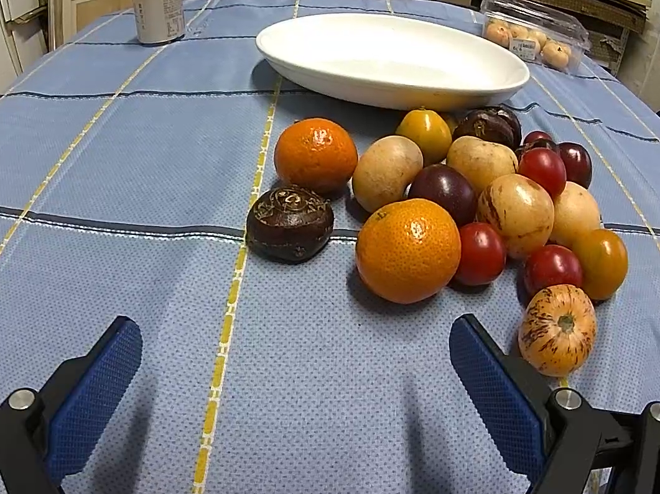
As seen in the photo, which lies farther from the camera: the drink can or the striped orange fruit at (557, 329)?
(a) the drink can (b) the striped orange fruit
Answer: a
Does the dark brown fruit at (290, 224) fit in 30 millimetres of space side to side?
(a) Yes (b) No
Answer: b
How far does the camera sit from the empty white oval dish?
(a) 370 millimetres (b) 237 millimetres
Answer: a
